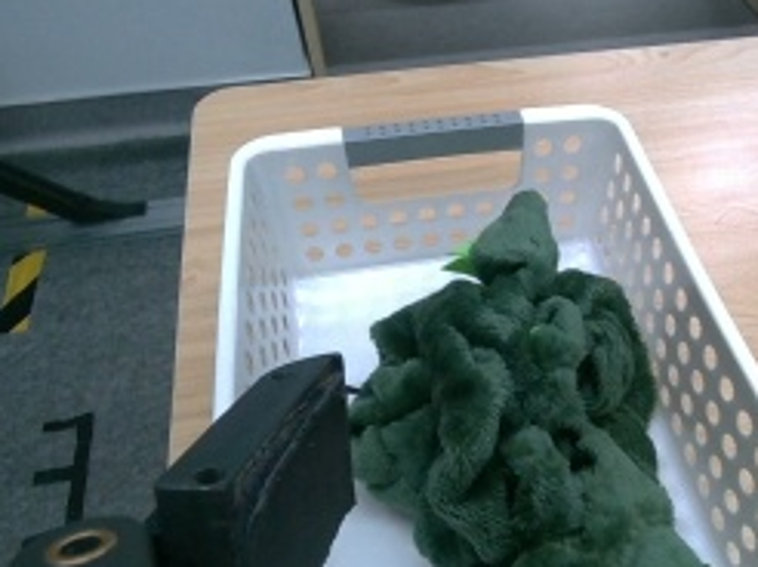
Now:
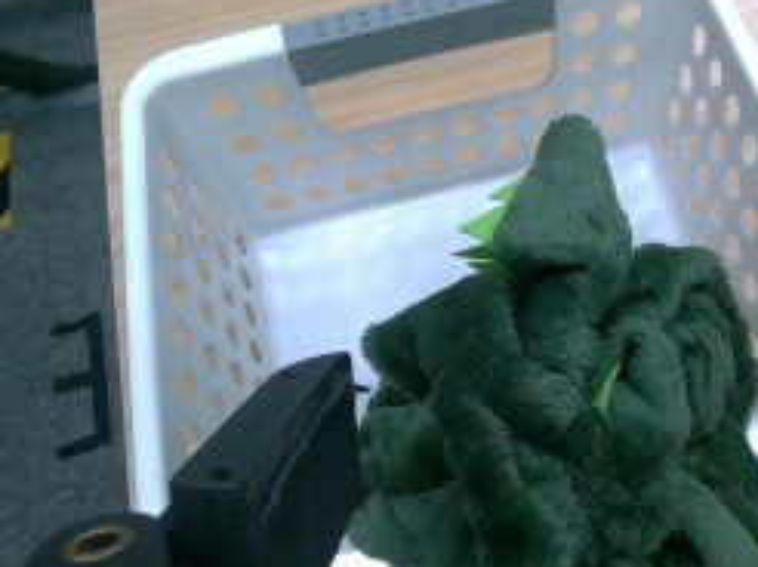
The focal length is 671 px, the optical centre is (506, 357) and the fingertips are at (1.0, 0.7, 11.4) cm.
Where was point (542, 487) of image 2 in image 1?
[487, 363]
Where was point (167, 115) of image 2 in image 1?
[257, 175]
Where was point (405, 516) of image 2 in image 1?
[390, 437]
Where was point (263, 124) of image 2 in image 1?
[318, 191]
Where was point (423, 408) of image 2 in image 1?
[412, 359]
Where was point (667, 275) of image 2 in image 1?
[583, 285]
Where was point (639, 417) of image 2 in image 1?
[550, 331]
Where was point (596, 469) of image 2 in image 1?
[521, 357]
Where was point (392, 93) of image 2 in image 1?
[409, 184]
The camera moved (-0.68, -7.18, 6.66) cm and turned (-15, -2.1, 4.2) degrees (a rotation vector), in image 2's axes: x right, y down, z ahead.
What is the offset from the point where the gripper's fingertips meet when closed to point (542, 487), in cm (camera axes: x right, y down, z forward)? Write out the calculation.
Same point in image 1: (487, 363)
Lens distortion: small
With the camera's turn undone = (487, 363) rotated by (15, 2.1, -4.2) degrees = (505, 184)
Disparity in y = 184 - 487 = -303 px
Pixels from centre = 184 - 357 = -173 px
Depth = (focal length * move down - pixels from centre * move ahead) / disparity = (671 * (-7.18) - (-173) * 6.66) / (-303) = (-4817.78 - (-1152.18)) / (-303) = -3665.6 / (-303) = 12.1 cm
Right of the camera = (x - centre x) * depth / focal length = (542 - 506) * 12.1 / 671 = 0.6 cm
Down from the camera = (y - centre y) * depth / focal length = (487 - 357) * 12.1 / 671 = 2.3 cm
Offset = (right, down, depth) - fingertips = (0.6, 2.3, 12.1) - (1.0, 0.7, 11.4) = (-0.4, 1.6, 0.7) cm
Between the fingers? maybe
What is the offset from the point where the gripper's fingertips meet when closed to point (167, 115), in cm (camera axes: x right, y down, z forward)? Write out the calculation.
Same point in image 1: (257, 175)
Lens distortion: small
With the camera's turn undone = (257, 175) rotated by (15, 2.1, -4.2) degrees = (238, -8)
Disparity in y = -8 - 115 = -123 px
Pixels from centre = -8 - 357 = -365 px
Depth = (focal length * move down - pixels from centre * move ahead) / disparity = (671 * (-7.18) - (-365) * 6.66) / (-123) = (-4817.78 - (-2430.9)) / (-123) = -2386.88 / (-123) = 19.4 cm
Right of the camera = (x - centre x) * depth / focal length = (167 - 506) * 19.4 / 671 = -9.8 cm
Down from the camera = (y - centre y) * depth / focal length = (115 - 357) * 19.4 / 671 = -7.0 cm
Offset = (right, down, depth) - fingertips = (-9.8, -7.0, 19.4) - (1.0, 0.7, 11.4) = (-10.8, -7.7, 8.0) cm
Between the fingers? no
